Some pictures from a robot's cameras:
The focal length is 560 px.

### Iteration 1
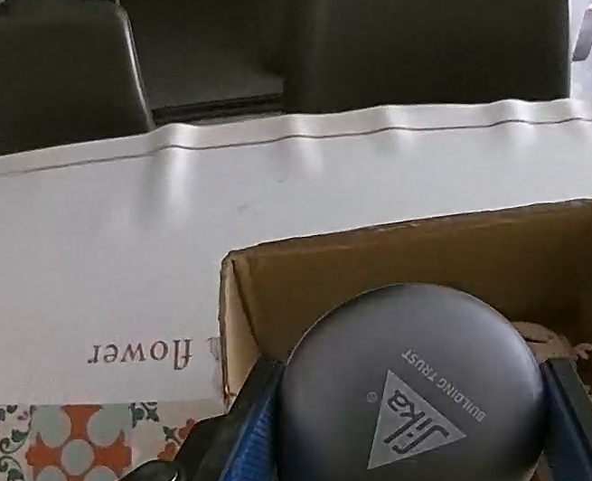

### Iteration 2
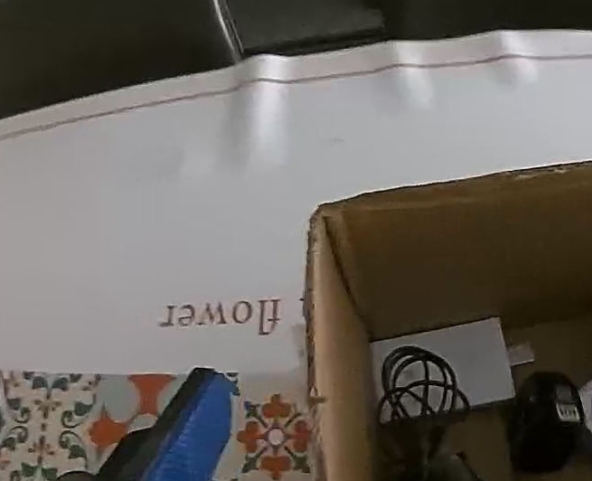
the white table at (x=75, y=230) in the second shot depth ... 18.5 inches
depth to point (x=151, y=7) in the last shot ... 21.4 inches
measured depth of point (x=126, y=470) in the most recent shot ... 3.4 inches
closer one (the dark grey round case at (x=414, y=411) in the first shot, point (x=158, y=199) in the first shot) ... The dark grey round case at (x=414, y=411) in the first shot
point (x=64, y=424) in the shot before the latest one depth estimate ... 15.6 inches
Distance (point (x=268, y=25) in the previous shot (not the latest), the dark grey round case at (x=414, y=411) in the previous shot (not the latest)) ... 69.1 inches
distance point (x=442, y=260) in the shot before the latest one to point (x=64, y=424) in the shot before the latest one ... 12.4 inches
